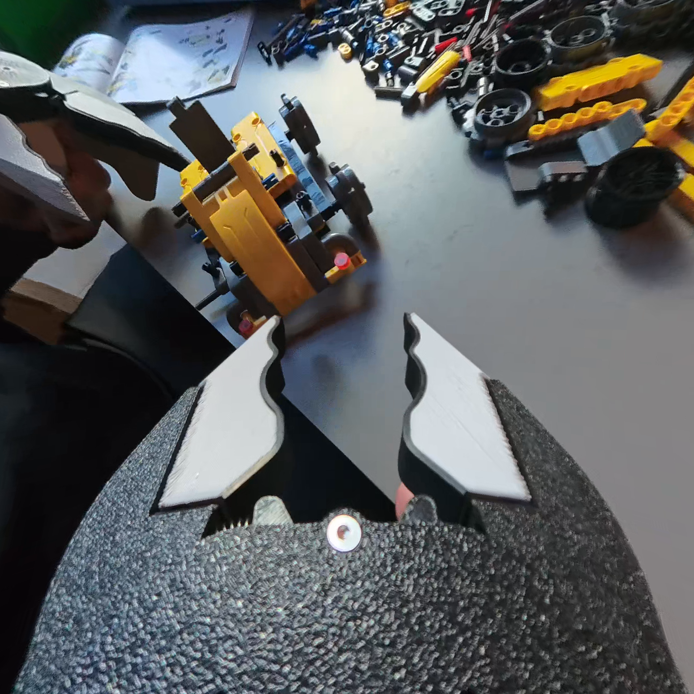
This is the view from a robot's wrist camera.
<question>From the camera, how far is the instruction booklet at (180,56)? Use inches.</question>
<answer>Approx. 12.6 in.</answer>
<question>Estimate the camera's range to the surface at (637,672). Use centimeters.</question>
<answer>Approx. 4.0 cm.</answer>
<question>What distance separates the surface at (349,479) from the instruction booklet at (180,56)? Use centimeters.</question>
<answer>Approx. 46.2 cm.</answer>
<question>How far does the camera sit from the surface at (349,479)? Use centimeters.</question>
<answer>Approx. 16.9 cm.</answer>
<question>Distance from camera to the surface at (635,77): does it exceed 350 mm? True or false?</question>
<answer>False.</answer>
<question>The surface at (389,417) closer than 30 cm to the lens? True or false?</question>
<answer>True.</answer>
